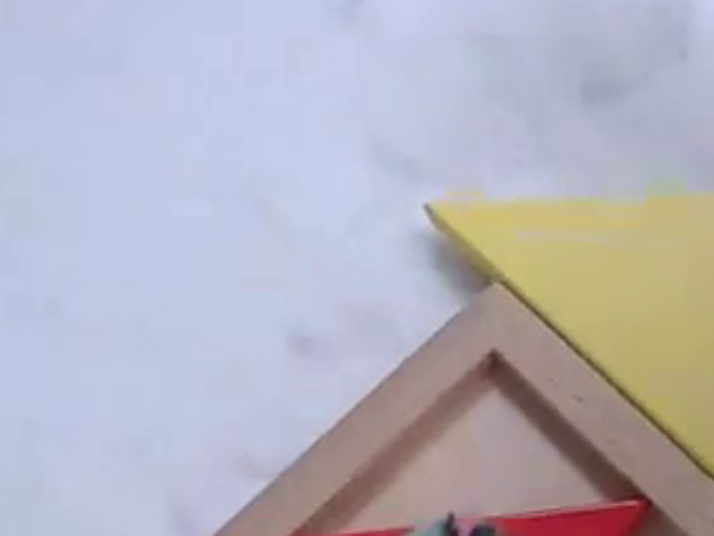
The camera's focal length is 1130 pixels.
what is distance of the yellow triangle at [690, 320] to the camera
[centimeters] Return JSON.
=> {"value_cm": 18.3}
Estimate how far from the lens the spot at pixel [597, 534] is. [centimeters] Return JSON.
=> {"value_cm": 17.5}
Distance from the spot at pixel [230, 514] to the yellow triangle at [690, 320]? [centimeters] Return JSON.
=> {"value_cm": 8.7}
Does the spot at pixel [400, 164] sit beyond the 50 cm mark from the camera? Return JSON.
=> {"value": false}
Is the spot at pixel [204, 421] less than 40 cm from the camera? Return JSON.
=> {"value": true}
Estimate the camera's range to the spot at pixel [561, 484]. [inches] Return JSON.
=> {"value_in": 7.3}
